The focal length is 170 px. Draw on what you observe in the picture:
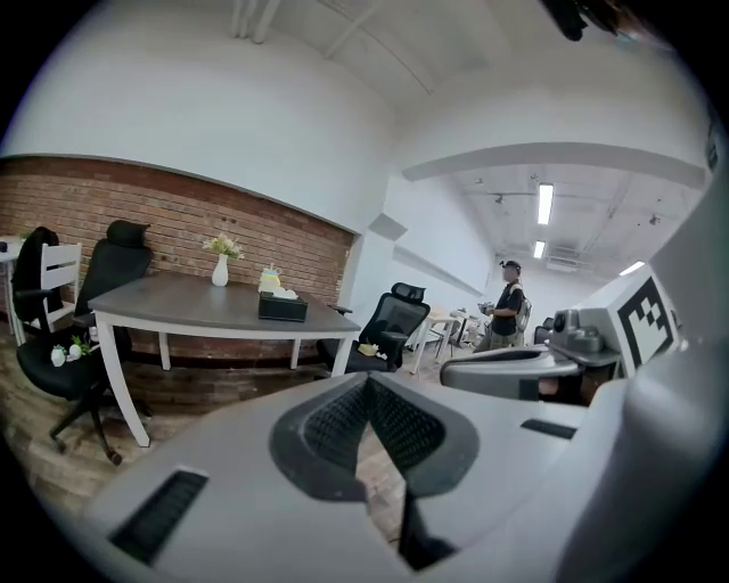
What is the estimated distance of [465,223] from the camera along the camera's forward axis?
3.276m

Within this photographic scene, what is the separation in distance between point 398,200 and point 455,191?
83.71 inches

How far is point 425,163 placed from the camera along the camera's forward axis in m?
1.288

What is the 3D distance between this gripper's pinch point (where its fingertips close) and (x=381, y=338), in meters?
1.406

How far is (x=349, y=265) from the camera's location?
5.571 ft

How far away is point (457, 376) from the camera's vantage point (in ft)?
0.360

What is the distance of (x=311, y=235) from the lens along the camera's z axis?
1.433m

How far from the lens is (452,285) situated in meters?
3.802

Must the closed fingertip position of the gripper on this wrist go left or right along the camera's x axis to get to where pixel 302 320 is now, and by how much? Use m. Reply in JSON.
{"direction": "left", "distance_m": 0.299}

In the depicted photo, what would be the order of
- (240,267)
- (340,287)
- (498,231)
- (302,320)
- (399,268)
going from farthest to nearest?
(498,231), (399,268), (340,287), (240,267), (302,320)

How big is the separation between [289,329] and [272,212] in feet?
3.304

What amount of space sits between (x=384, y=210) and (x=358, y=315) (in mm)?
1048

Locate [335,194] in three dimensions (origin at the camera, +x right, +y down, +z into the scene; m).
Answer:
(-0.261, -0.834, 1.345)

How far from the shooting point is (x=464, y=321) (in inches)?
159.62

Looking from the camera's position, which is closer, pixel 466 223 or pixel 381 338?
pixel 381 338

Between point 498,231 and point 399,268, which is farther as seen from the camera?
point 498,231

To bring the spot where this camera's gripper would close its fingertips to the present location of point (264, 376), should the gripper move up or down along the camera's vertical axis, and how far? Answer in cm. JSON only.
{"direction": "down", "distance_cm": 66.0}

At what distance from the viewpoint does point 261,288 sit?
3.369ft

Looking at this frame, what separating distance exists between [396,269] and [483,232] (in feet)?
12.308

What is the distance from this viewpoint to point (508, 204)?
107.52 inches

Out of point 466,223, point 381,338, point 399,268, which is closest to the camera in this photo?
point 381,338

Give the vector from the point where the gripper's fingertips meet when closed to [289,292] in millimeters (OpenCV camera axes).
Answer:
(-368, -50, 663)

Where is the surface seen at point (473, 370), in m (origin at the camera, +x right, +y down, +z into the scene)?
(0.075, 0.056, 0.103)

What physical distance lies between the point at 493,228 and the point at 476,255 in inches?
39.34

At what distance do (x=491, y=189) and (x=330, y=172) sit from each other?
309.5 centimetres

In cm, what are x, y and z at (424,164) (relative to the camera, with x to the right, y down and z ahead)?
(52.7, -115.0, 130.4)

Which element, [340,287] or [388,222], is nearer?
[388,222]
